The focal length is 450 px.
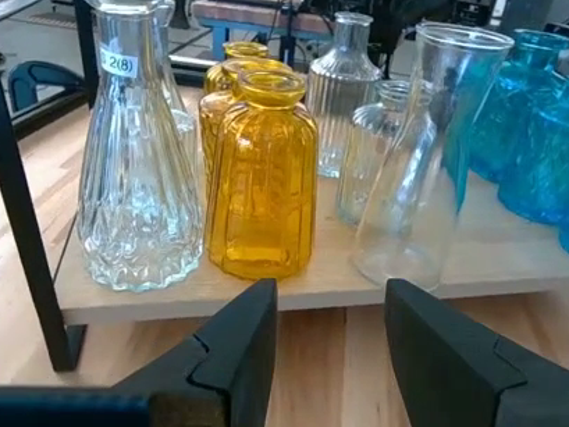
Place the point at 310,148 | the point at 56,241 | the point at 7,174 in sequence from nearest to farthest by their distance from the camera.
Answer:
the point at 7,174
the point at 310,148
the point at 56,241

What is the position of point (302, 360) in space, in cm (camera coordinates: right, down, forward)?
(1.1, 8.9, 27.1)

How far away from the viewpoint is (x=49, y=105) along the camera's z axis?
563 mm

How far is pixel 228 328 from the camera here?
7.6cm

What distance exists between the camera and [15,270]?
0.32 meters

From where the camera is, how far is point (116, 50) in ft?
0.66

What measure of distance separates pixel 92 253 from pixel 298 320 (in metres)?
0.13

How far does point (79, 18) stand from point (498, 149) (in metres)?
0.36

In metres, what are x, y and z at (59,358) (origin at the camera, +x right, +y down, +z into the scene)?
(-0.123, 0.079, 0.247)

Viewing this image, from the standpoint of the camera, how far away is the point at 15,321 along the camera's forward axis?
0.914 ft

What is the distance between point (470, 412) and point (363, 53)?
333 millimetres

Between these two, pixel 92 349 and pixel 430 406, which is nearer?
pixel 430 406

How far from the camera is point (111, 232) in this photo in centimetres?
24.1

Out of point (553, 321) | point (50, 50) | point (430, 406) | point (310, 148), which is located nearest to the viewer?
point (430, 406)

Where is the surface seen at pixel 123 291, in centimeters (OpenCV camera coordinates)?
(-8.8, 4.3, 24.8)

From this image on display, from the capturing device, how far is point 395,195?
27.3 cm

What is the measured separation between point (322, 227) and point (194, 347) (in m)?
0.26

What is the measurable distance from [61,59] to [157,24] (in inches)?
162.15

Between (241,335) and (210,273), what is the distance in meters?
0.20

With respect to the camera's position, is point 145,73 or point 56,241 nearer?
point 145,73

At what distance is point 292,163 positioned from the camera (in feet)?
0.78

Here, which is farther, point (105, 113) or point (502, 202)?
point (502, 202)

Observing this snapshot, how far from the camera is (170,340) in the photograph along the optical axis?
27.6 centimetres
